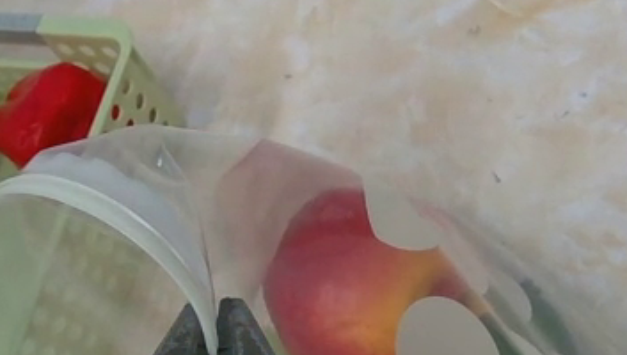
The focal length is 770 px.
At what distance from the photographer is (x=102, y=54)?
0.387 m

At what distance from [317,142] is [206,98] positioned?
77 mm

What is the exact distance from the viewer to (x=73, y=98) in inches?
15.11

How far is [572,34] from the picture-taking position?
0.390 m

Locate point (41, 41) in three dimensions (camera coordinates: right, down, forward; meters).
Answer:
(-0.144, -0.072, 0.397)

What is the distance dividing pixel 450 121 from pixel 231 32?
0.478ft

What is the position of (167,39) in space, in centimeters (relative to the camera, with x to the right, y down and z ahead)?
(-9.0, -8.4, 47.1)

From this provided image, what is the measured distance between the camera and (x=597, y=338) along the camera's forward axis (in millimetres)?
329

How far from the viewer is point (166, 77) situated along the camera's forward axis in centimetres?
45.9

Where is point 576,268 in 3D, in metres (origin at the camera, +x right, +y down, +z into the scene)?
(0.113, 0.040, 0.343)

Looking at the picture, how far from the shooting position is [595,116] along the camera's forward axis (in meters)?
0.370

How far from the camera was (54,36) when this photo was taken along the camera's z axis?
1.273 ft

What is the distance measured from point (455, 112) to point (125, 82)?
164mm

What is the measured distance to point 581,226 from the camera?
1.149ft

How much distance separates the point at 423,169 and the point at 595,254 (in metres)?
0.088

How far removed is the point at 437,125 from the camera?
1.284 feet
